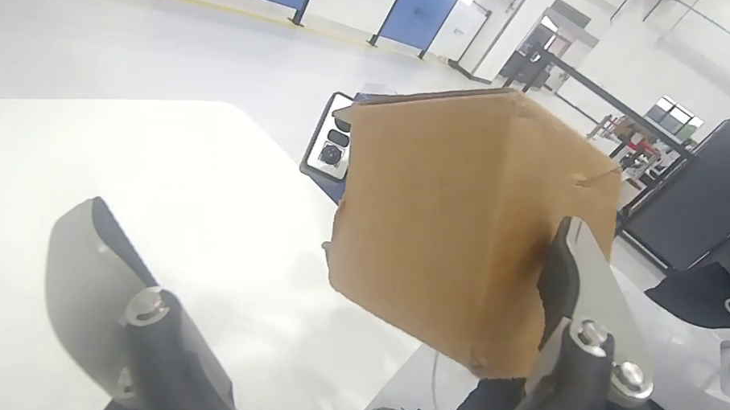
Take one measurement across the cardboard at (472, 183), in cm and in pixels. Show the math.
Physical span ≈ 9.2 cm
Opposite edges: (388, 321), (526, 96)
Apparent span = √((526 − 388)² + (321 − 96)²) = 264 px
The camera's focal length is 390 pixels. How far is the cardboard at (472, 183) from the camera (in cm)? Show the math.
Distance from the camera = focal length × physical span ÷ apparent span = 390 × 9.2 ÷ 264 = 13.6 cm
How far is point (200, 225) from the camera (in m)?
0.508
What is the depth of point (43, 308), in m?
0.339
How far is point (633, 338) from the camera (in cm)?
8.6
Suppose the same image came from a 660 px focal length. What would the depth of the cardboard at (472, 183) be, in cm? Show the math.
Distance from the camera = focal length × physical span ÷ apparent span = 660 × 9.2 ÷ 264 = 23.0 cm
